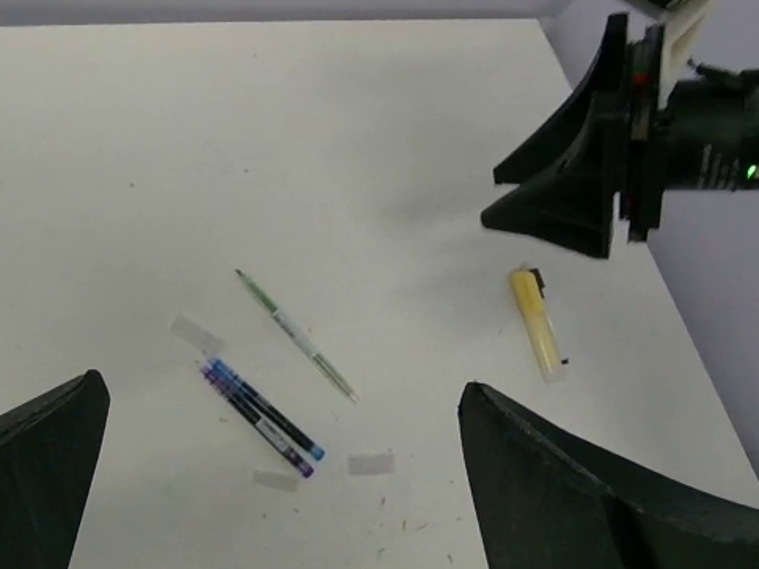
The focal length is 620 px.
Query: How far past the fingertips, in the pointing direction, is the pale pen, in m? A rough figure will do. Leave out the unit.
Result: 0.23
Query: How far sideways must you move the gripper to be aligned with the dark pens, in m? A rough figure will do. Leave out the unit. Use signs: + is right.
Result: -0.03
